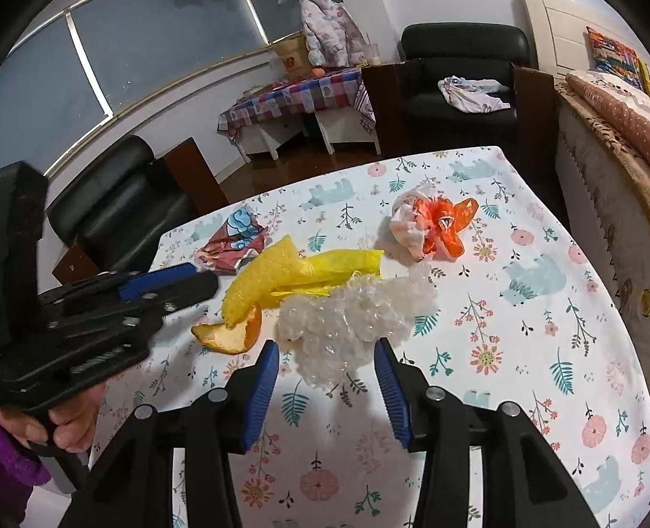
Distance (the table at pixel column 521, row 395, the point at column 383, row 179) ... 10.2 inches.
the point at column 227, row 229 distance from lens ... 10.0 inches.
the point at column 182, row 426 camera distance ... 2.4 inches.
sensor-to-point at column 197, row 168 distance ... 43.1 inches.
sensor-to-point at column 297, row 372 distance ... 6.6 inches.
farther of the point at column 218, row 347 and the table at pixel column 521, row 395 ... The point at column 218, row 347.
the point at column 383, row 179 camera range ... 11.5 inches.
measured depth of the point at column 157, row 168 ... 41.6 inches.
